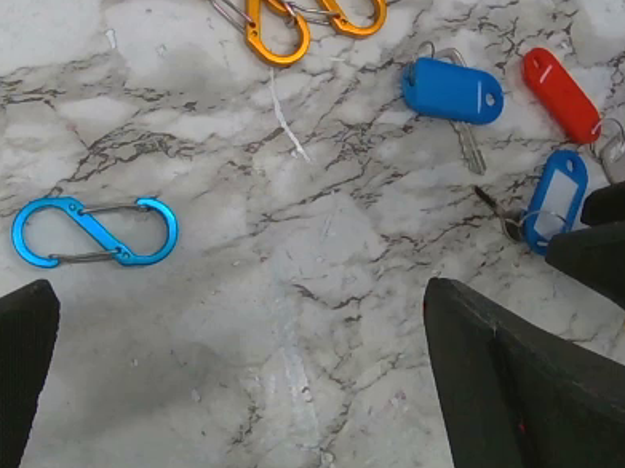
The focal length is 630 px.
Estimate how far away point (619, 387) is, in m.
0.081
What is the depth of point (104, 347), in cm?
20.4
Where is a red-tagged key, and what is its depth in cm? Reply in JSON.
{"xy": [547, 79], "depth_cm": 26.3}
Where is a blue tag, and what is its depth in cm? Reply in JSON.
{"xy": [441, 88], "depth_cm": 24.5}
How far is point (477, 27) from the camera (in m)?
0.260
